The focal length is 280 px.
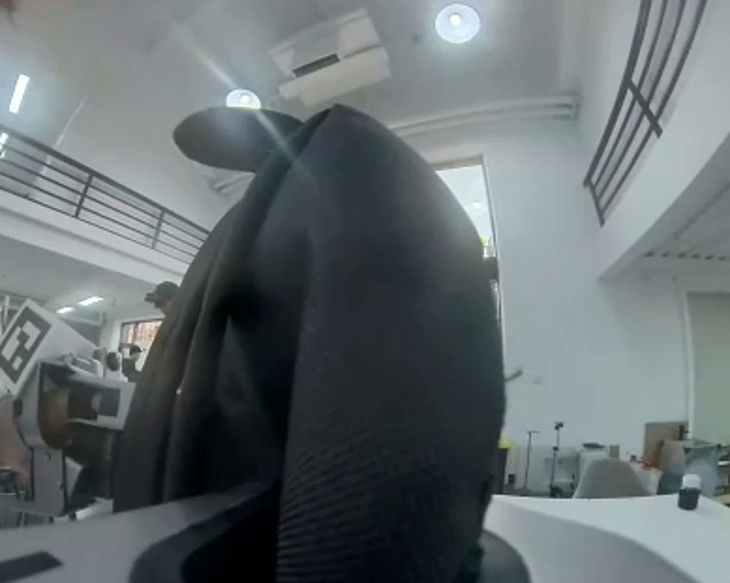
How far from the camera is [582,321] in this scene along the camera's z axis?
9.032 feet

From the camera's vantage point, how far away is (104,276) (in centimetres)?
320.1

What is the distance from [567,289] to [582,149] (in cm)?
198.7

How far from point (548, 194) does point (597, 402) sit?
99.42 inches

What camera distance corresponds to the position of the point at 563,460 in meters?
2.296

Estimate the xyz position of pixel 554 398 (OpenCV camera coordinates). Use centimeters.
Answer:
(208.3, 109.7, 265.7)

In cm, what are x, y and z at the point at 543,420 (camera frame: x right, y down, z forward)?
(197.1, 134.4, 263.4)

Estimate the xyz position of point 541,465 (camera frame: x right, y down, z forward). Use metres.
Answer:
(1.931, 1.788, 2.438)

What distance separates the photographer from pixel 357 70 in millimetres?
3283

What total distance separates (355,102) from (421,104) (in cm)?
104.8

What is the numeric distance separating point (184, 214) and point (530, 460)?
599.6 cm

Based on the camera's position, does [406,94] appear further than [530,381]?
Yes

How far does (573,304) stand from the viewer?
2.851 metres

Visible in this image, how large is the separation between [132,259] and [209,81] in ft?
9.532

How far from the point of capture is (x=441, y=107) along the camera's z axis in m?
3.731

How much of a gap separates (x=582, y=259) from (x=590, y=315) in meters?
0.661

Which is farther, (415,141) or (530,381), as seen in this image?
(415,141)

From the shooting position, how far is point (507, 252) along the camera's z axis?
3.384 m

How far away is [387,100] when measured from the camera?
411.4 cm

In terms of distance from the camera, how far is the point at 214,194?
4855mm
